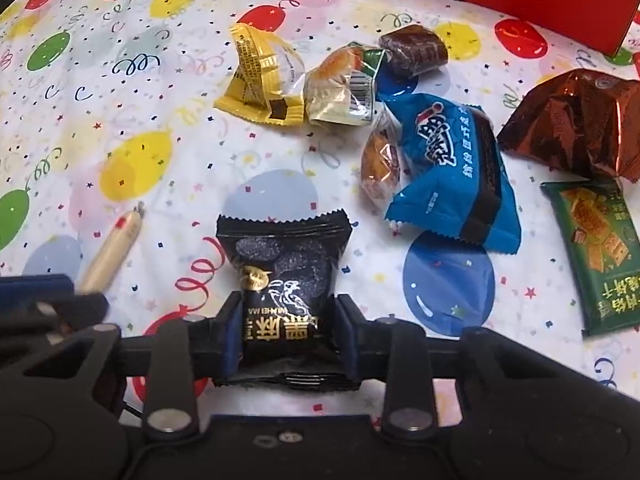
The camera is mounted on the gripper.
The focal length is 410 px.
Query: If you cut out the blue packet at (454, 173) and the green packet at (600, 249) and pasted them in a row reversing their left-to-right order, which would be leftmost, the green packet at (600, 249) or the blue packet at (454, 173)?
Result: the green packet
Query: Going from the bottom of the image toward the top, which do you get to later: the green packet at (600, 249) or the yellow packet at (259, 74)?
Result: the yellow packet
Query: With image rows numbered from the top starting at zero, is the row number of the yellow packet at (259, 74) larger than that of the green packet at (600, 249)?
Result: no
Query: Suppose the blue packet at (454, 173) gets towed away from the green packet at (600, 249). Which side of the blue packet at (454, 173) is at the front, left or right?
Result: left
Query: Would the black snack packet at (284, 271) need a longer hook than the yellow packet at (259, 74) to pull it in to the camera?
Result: no
